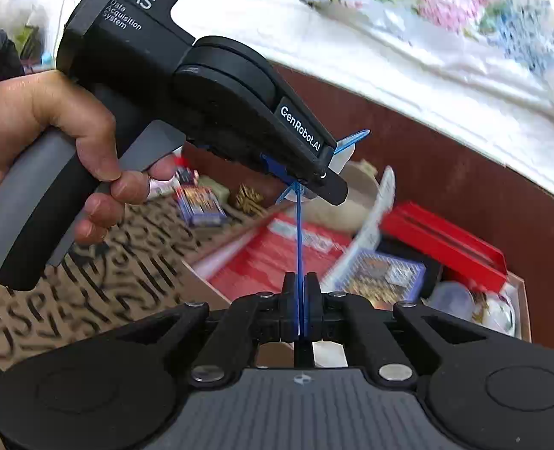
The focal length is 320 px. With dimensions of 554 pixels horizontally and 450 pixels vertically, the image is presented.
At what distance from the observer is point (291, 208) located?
0.352 m

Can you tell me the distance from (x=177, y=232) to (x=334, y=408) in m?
0.418

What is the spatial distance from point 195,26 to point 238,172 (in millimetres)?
302

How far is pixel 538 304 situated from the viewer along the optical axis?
32.3cm

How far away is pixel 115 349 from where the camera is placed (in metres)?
0.063

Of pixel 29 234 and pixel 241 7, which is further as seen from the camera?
pixel 241 7

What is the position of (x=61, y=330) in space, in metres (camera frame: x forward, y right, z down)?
(0.254, -0.217, 0.108)

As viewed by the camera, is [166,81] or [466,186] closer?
[166,81]

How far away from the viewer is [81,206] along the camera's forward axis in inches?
5.00

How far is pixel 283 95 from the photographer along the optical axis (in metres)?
0.117

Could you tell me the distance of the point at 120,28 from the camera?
91 mm

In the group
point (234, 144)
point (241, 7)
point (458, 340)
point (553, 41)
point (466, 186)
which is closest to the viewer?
point (458, 340)

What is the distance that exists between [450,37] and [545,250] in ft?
0.975

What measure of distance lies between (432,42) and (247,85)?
0.333 metres

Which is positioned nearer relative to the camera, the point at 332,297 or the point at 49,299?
the point at 332,297

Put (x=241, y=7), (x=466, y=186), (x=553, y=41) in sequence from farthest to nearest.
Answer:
(x=241, y=7), (x=466, y=186), (x=553, y=41)

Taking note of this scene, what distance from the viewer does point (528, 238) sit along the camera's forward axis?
1.032 feet

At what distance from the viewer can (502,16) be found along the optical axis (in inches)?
9.31

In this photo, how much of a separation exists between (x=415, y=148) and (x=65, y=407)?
1.349 ft

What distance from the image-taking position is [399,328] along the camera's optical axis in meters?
0.081

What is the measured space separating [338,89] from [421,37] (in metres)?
0.135

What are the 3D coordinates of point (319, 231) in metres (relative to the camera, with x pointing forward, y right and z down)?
(0.306, 0.041, 0.007)

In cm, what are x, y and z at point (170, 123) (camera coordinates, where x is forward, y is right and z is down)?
(14.3, -5.2, -4.8)
